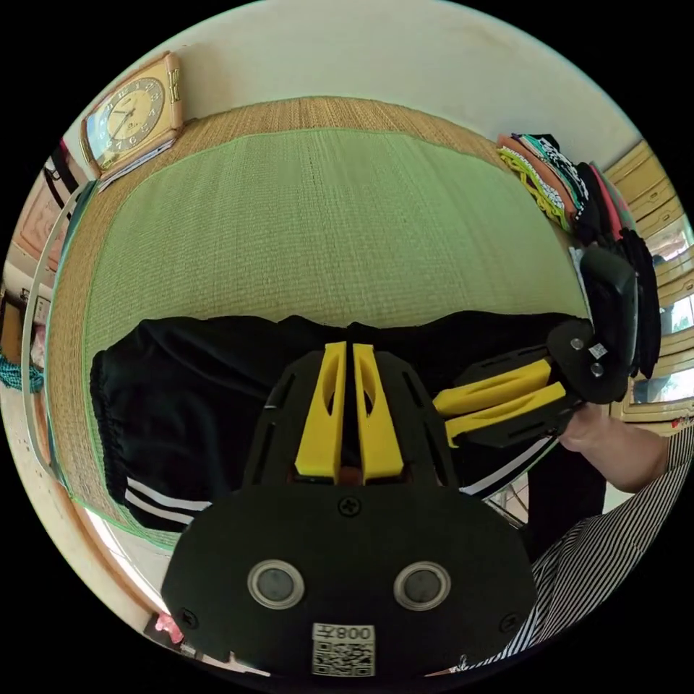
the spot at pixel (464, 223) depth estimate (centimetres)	29
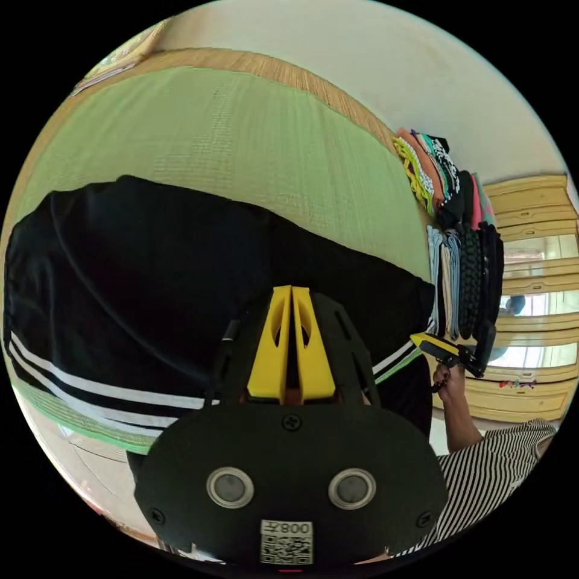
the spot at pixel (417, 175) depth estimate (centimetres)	47
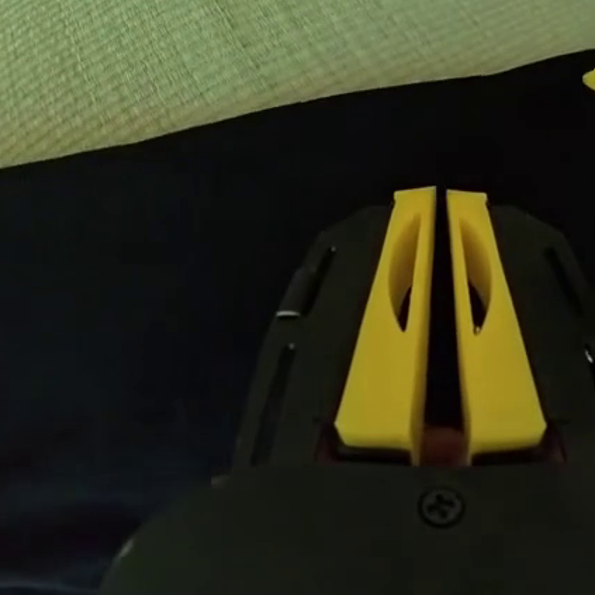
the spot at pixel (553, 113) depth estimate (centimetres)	20
